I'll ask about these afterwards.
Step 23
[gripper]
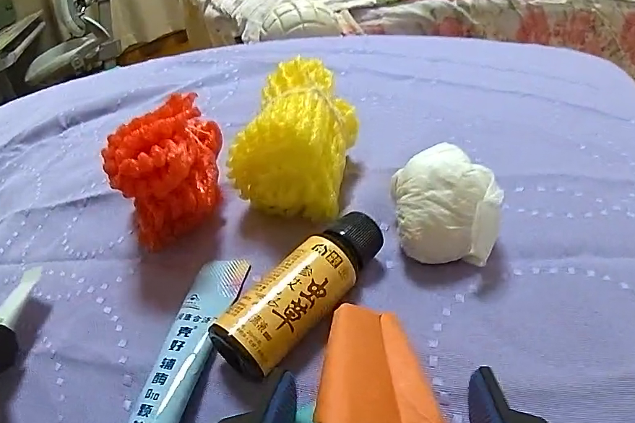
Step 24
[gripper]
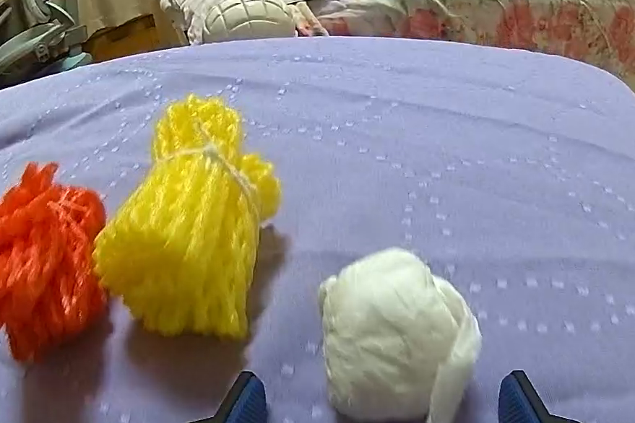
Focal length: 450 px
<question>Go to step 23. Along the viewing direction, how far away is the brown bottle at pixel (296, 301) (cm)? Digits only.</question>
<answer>13.9</answer>
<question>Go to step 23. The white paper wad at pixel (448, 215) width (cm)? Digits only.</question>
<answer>4.0</answer>
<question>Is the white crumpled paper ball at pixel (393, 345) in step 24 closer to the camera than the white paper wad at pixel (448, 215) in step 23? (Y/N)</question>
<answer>Y</answer>
